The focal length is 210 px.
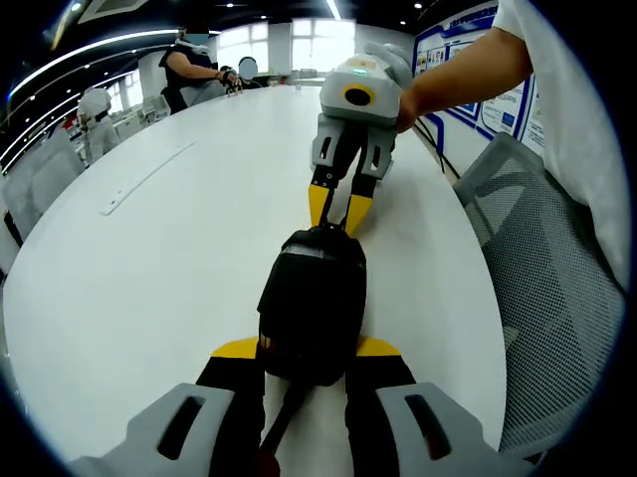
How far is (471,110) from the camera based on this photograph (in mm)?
1474

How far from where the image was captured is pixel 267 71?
4028 mm

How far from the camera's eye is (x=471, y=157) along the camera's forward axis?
1.667 meters

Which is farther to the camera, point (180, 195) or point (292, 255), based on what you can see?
point (180, 195)

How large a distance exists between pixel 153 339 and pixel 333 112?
26.9cm

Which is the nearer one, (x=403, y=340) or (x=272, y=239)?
(x=403, y=340)

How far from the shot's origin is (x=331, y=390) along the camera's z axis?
120mm

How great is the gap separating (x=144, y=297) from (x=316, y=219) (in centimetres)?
19.4

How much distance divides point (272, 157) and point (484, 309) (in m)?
0.389

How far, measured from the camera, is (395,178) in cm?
31.9

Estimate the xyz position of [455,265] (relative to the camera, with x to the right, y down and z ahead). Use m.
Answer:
(0.160, 0.026, 0.199)

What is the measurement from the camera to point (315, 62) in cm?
386.1

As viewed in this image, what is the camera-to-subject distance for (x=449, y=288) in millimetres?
179

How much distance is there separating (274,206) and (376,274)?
0.476 feet

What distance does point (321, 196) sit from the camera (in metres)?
0.205

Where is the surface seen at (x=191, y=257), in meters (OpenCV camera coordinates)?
(-0.127, 0.016, 0.192)

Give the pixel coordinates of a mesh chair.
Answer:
(552,299)

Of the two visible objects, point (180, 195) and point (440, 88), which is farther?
point (180, 195)
